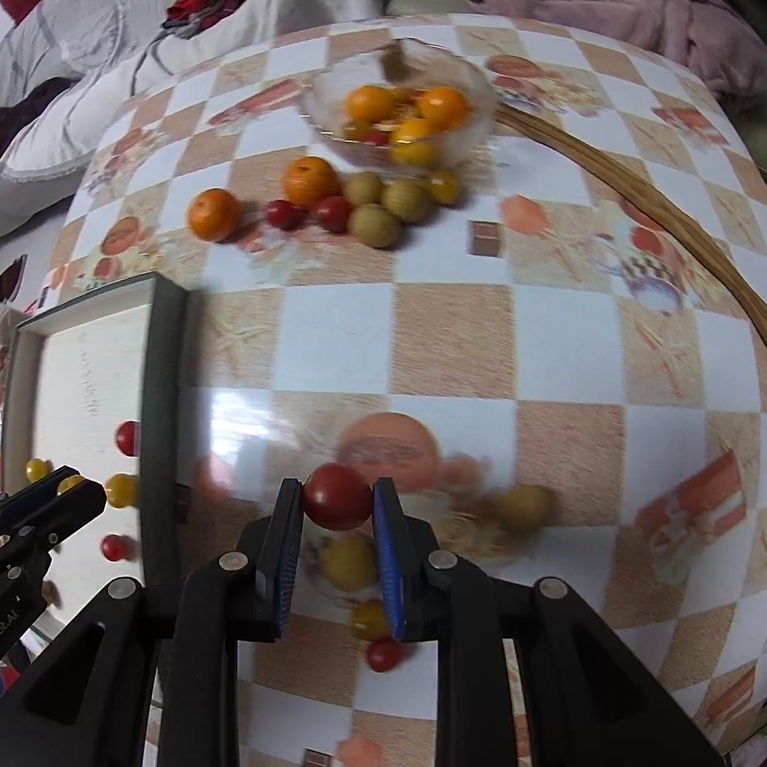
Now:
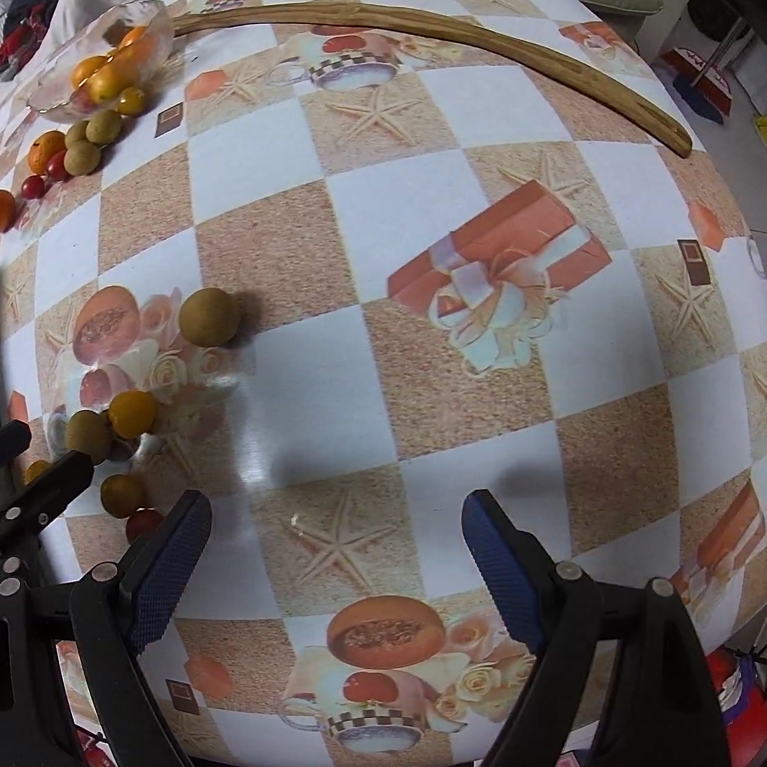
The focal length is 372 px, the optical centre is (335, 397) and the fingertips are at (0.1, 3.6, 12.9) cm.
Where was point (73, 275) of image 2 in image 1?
[347, 372]
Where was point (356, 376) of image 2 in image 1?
[596, 574]
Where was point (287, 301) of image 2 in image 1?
[575, 507]
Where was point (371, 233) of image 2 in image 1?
[638, 469]
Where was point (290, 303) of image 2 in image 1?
[576, 510]
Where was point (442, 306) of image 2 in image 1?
[658, 538]
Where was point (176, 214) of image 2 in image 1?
[498, 375]
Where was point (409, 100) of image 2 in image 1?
[687, 345]
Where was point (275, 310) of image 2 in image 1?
[565, 512]
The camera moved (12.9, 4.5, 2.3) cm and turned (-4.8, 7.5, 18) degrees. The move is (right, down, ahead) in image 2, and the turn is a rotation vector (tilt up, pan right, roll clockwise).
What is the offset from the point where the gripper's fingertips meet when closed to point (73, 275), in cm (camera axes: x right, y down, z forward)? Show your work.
In image 1: (347, 372)
Lens distortion: too large to triangulate
Depth: about 17.2 cm
Right of the camera: about -15.6 cm
Down from the camera: about -7.2 cm
Offset = (right, down, depth) - fingertips = (-15.6, -7.2, 17.2) - (0.1, 3.6, 12.9) = (-15.7, -10.8, 4.3) cm
Would closing now pinch that exact spot? no
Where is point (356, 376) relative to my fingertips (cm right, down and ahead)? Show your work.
In image 1: (596, 574)
Lens distortion: too large to triangulate
Depth: about 14.4 cm
Right of the camera = (x - centre x) * depth / focal length = (356 - 335) * 14.4 / 372 = 0.8 cm
Down from the camera = (y - centre y) * depth / focal length = (376 - 397) * 14.4 / 372 = -0.8 cm
Offset = (right, down, depth) - fingertips = (0.8, -0.8, 14.4) - (0.1, 3.6, 12.9) = (0.7, -4.4, 1.5) cm
Would closing now pinch that exact spot? no
